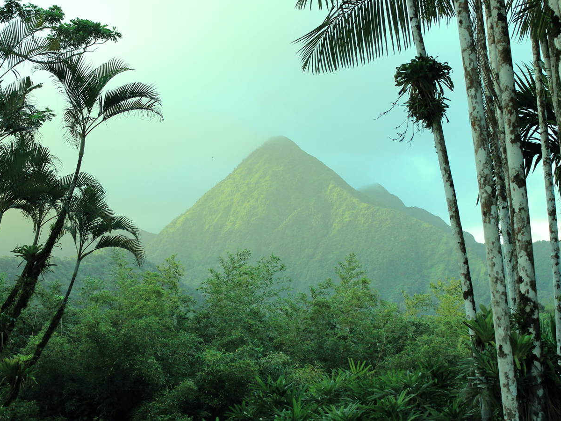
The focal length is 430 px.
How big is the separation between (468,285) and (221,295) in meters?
12.8

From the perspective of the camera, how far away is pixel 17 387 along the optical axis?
6.47m

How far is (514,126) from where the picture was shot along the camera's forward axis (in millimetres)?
3848

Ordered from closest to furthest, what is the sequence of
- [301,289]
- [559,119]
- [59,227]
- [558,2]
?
[558,2] < [559,119] < [59,227] < [301,289]

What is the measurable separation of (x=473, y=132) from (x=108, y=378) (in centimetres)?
1190

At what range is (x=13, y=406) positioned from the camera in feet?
34.2

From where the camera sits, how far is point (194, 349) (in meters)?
13.8

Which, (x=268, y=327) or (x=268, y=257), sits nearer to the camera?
(x=268, y=327)

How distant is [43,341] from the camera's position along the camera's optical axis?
6.90 m

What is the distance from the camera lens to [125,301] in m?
15.1

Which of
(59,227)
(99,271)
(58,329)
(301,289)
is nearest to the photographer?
(59,227)

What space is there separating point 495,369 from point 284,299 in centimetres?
1475

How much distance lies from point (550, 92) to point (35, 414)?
1356 centimetres

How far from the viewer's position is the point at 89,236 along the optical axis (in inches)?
316

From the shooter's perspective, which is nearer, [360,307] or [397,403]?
[397,403]

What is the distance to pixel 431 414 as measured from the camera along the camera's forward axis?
14.0 feet

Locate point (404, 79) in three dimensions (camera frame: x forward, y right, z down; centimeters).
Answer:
(441, 122, -131)

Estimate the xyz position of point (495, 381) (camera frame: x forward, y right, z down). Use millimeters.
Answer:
(3917, 1859, 1488)

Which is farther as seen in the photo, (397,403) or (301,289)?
(301,289)

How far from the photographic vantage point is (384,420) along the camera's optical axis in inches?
168

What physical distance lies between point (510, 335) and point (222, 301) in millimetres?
13221

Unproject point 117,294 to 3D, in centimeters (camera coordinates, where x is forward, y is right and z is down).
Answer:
(1738, -672, 346)

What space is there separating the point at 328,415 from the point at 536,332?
2119mm
